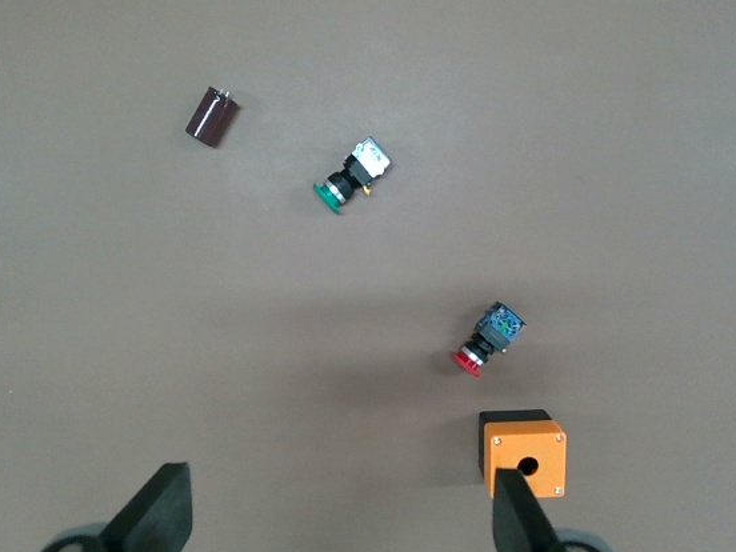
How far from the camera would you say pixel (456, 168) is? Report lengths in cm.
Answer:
53 cm.
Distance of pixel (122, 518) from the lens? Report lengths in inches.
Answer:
5 in.
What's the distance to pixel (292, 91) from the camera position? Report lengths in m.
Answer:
0.53 m.
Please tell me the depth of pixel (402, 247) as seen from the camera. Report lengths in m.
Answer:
0.55 m.
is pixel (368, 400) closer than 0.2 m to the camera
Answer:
No.
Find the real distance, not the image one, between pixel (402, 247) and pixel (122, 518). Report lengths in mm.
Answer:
447 mm.
